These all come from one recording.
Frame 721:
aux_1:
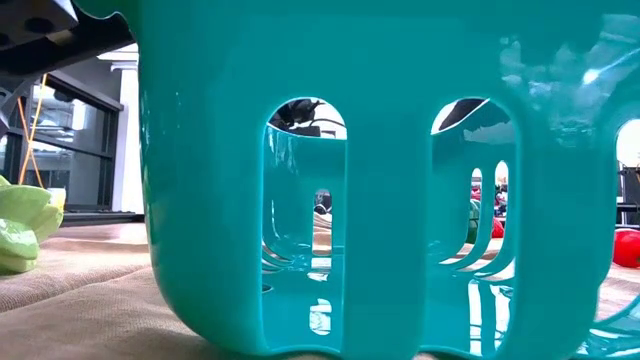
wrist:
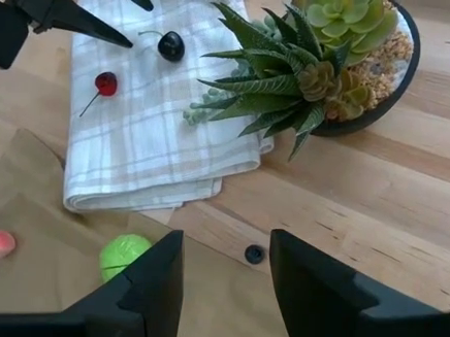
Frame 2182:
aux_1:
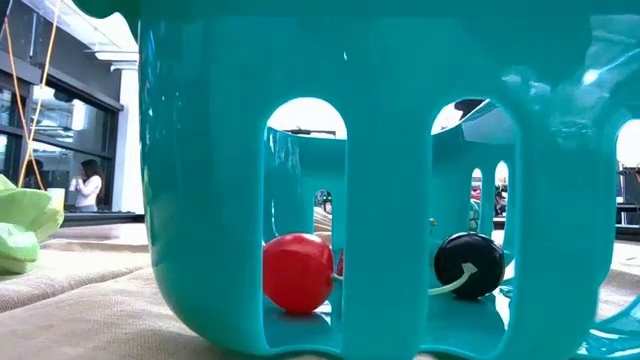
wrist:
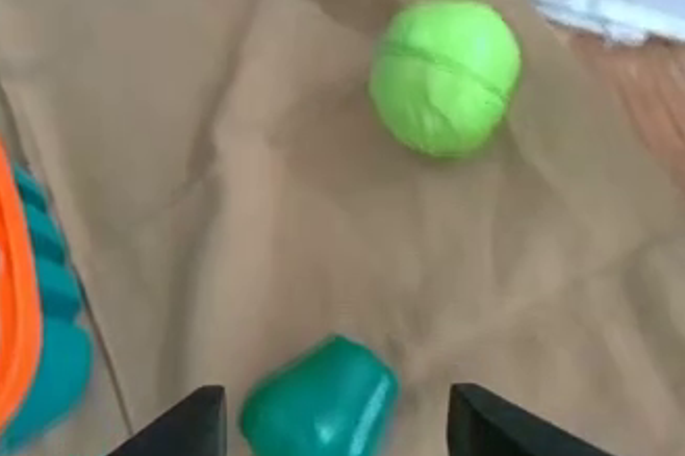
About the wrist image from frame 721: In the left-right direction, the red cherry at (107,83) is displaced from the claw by 10.1 cm left.
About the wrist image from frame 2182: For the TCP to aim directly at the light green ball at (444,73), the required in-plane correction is 4.4 cm right and 4.6 cm up.
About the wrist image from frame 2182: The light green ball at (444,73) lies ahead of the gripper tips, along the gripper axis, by 13.8 cm.
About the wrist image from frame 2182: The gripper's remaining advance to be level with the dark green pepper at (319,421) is 9.2 cm.
